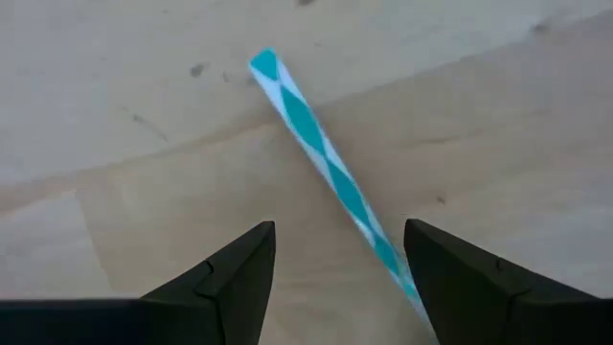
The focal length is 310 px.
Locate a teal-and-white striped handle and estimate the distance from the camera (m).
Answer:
[316, 134], 0.117 m

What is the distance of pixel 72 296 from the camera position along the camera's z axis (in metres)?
0.13

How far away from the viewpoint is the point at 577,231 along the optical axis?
4.66 inches

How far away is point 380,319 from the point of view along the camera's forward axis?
126 millimetres

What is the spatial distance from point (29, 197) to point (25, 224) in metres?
0.01

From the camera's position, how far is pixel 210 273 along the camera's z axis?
67 mm

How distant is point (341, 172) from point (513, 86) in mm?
71

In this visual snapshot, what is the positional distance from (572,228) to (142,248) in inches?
6.71

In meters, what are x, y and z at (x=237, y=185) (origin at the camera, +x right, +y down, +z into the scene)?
(-0.028, 0.004, 0.122)

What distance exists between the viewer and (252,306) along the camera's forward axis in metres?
0.08

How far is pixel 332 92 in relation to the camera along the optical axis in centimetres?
11.6

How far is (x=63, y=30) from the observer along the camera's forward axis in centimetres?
11.8

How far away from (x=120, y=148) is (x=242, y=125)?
50mm

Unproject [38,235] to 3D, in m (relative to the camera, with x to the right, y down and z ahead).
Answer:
(-0.112, 0.025, 0.127)

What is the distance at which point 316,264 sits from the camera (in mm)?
124
